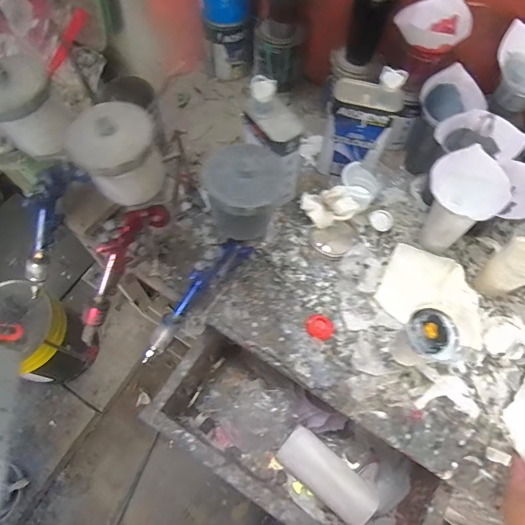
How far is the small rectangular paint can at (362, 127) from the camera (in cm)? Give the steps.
Opposite edges: (391, 67), (369, 169)
Actual size ≈ 19.4 cm
Apparent size = √((391 - 369)² + (169 - 67)²) = 104 px
Focal length ≈ 390 px
Distance from the camera = focal length · actual size / apparent size = 390 · 19.4 / 104 = 72.7 cm
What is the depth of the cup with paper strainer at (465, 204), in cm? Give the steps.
Opposite edges: (418, 243), (509, 180)
Actual size ≈ 19.0 cm
Apparent size = √((509 - 418)² + (243 - 180)²) = 111 px
Distance from the camera = focal length · actual size / apparent size = 390 · 19.0 / 111 = 66.8 cm
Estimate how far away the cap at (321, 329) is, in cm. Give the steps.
Opposite edges: (305, 327), (334, 327)
Actual size ≈ 4.9 cm
Apparent size = 334 - 305 = 29 px
Distance from the camera = focal length · actual size / apparent size = 390 · 4.9 / 29 = 65.9 cm
